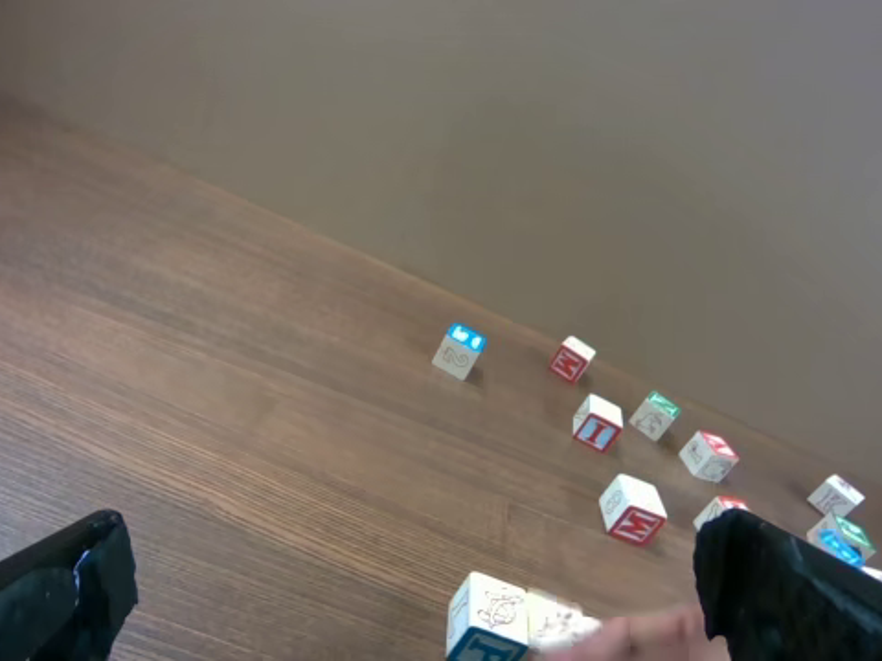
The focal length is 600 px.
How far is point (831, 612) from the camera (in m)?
0.069
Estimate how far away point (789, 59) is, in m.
0.496
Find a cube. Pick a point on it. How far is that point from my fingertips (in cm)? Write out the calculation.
Where the fingertips would meet: pixel (421, 543), depth ≈ 9.5 cm
Cube: pixel (631, 502), depth ≈ 39.9 cm
Forward = object depth − fingertip depth = 39.9 − 9.5 = 30.4 cm
Right of the fingertips ≈ 13.8 cm
Down from the fingertips ≈ 8.0 cm
Total distance = √(forward² + right² + down²) = √(30.4² + 13.8² + 8.0²) = 34.3 cm
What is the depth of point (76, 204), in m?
0.478
